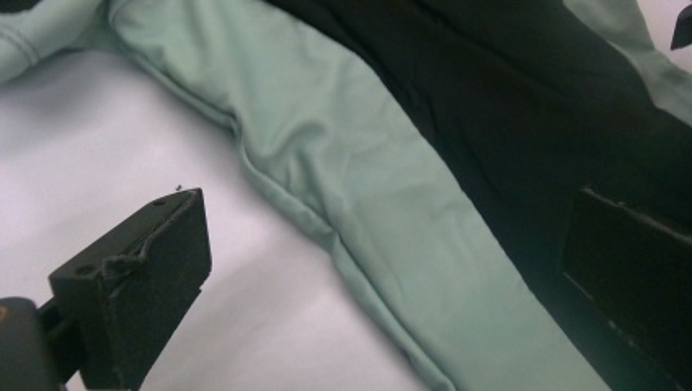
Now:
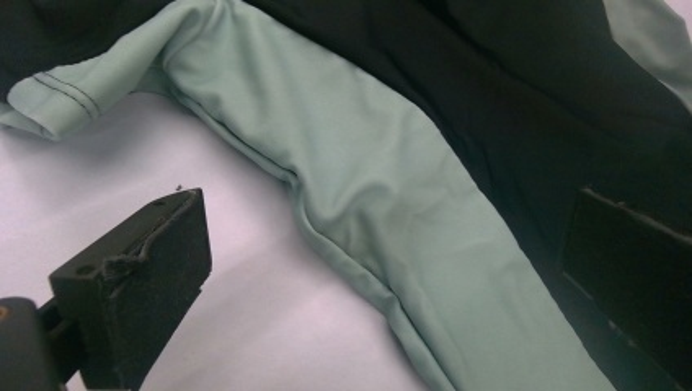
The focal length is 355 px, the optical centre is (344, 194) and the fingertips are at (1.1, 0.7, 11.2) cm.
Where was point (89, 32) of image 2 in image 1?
out of view
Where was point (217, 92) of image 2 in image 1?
[161, 43]
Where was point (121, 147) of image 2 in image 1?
[69, 100]
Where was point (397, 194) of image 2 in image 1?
[333, 133]
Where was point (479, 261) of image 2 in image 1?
[419, 200]
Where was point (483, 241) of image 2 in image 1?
[424, 182]
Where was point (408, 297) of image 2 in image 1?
[347, 230]
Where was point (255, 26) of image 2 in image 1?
out of view
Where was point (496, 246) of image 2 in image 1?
[437, 186]
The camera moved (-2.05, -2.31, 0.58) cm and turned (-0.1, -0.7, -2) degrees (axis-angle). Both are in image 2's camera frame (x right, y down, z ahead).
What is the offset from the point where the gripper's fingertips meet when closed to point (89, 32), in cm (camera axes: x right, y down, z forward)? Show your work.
In image 1: out of view, so can't triangulate
Estimated depth ≈ 13.3 cm
Right of the camera ≈ -9.7 cm
Down from the camera ≈ -6.2 cm
Offset = (right, down, depth) - fingertips = (-9.7, -6.2, 13.3) - (1.1, 0.7, 11.2) = (-10.8, -6.9, 2.1) cm
Would closing now pinch that exact spot? no
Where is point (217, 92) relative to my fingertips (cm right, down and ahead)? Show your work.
In image 1: (161, 43)
Lens distortion: small
Without the rotation = (161, 43) rotated by (0.1, 0.7, 2) degrees = (172, 37)
Parallax in y = 37 - 92 = -55 px
Pixels from centre = 37 - 194 = -157 px
Depth = (focal length × move down - pixels from centre × move ahead) / parallax = (355 × (-2.31) - (-157) × 0.58) / (-55) = (-820.05 - (-91.06)) / (-55) = -728.99 / (-55) = 13.3 cm
Right of the camera = (x - centre x) × depth / focal length = (217 - 344) × 13.3 / 355 = -4.8 cm
Down from the camera = (y - centre y) × depth / focal length = (92 - 194) × 13.3 / 355 = -3.8 cm
Offset = (right, down, depth) - fingertips = (-4.8, -3.8, 13.3) - (1.1, 0.7, 11.2) = (-5.9, -4.5, 2.1) cm
Would closing now pinch that exact spot? no
